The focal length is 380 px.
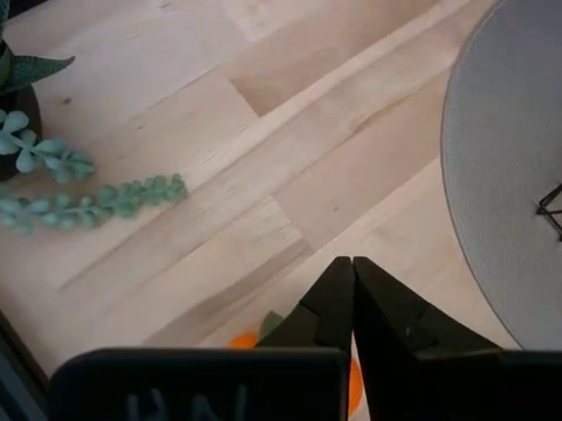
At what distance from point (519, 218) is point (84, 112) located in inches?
12.16

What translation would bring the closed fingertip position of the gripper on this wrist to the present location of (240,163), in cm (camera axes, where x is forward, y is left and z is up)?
(15.0, 4.6, 5.2)

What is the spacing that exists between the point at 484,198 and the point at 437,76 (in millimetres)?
100

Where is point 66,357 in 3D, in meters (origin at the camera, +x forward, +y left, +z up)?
(0.228, 0.124, -0.085)

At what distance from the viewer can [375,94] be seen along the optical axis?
0.902 ft

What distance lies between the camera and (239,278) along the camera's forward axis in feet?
0.798

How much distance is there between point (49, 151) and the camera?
0.653 feet

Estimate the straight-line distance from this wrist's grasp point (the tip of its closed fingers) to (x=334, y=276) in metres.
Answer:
0.021

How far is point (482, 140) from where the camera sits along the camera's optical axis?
10.68 inches

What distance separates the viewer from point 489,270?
253 millimetres

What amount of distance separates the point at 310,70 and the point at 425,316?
241 mm

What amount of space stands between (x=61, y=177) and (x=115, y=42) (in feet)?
0.357

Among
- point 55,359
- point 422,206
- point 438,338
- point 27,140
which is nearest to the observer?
point 438,338

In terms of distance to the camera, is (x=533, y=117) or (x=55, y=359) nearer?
(x=55, y=359)

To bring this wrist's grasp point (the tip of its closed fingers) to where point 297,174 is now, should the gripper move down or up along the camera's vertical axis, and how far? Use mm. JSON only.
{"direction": "up", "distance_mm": 44}

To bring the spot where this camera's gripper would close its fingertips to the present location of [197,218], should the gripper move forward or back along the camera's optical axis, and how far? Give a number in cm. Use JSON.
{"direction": "forward", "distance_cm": 14.1}

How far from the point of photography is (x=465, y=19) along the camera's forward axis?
0.292 metres

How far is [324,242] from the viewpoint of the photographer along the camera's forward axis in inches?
9.90

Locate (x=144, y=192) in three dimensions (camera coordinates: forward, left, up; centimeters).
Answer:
(24.4, 8.4, 1.1)

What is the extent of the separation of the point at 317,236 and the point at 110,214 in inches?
5.14

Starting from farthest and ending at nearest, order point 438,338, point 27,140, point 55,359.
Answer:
point 55,359, point 27,140, point 438,338

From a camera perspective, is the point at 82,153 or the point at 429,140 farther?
the point at 429,140

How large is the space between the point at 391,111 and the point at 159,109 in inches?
6.40

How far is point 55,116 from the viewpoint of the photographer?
0.255m

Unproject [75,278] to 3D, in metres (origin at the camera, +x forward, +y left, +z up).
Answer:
(0.237, 0.122, -0.041)

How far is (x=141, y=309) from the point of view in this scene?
23.6 centimetres
